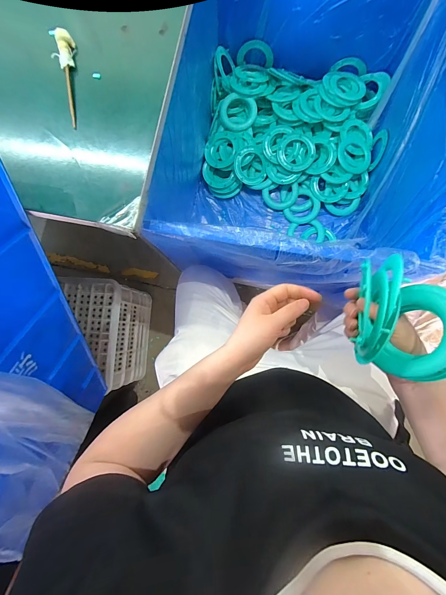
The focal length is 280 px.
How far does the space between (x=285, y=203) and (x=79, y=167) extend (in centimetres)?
58.5

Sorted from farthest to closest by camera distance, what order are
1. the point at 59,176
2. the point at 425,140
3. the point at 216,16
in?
the point at 216,16, the point at 425,140, the point at 59,176

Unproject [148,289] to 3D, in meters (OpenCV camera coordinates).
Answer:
(-0.309, -0.034, 1.157)

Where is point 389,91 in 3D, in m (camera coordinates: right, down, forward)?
(0.451, -0.558, 0.755)

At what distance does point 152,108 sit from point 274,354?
0.46 meters

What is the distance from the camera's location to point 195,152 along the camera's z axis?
2.464ft

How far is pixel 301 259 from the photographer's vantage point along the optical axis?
45.3cm

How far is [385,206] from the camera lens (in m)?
0.69

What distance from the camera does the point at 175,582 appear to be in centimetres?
15.7

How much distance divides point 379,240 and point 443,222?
0.705ft

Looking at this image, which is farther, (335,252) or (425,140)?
(425,140)

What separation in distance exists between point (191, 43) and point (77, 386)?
79.1 centimetres

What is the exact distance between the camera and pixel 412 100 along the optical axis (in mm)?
656

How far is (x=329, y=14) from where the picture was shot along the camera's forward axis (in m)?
0.71

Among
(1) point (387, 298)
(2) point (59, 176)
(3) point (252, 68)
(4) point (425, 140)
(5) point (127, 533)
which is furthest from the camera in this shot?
(3) point (252, 68)

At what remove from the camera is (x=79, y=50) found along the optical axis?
46.6 cm

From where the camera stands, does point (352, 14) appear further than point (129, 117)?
Yes

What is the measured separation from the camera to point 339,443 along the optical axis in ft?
0.80

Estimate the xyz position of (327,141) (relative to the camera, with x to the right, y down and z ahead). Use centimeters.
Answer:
(30.7, -46.0, 82.4)

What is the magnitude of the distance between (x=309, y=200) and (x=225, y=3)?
541 millimetres

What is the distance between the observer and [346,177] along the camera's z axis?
2.658 ft

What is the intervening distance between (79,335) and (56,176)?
344mm
